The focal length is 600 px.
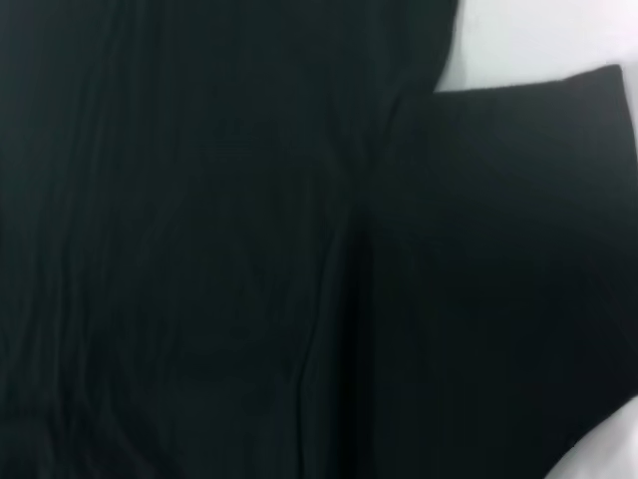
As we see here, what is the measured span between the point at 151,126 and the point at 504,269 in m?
0.237

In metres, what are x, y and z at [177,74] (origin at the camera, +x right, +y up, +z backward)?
(-0.087, 0.099, -0.359)

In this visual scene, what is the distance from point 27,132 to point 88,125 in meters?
0.079

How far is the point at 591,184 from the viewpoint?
0.210 meters

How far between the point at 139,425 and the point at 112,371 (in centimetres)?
3.9

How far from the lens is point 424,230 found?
244 millimetres

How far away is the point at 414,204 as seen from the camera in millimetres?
249

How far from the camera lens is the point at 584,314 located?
0.668 feet

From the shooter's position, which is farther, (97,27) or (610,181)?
(97,27)

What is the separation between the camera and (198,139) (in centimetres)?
33.8

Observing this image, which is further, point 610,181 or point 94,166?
point 94,166

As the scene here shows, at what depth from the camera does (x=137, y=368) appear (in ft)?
1.087

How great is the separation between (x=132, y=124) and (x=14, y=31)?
0.690ft

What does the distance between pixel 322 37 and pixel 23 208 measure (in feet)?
0.870

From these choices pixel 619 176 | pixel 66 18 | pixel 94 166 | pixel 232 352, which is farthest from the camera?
pixel 66 18

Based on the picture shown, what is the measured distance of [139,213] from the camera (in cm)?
35.6

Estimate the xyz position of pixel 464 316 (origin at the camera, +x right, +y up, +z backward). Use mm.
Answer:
(52, -29, -228)

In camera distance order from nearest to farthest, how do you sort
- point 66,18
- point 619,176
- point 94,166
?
point 619,176 → point 94,166 → point 66,18

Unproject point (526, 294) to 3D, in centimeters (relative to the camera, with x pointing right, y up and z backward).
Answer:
(7.2, -1.9, -21.6)

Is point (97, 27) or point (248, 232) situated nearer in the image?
point (248, 232)

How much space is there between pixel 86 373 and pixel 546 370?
0.263 m

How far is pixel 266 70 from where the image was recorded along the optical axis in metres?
0.315

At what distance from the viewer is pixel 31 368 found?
39.0cm
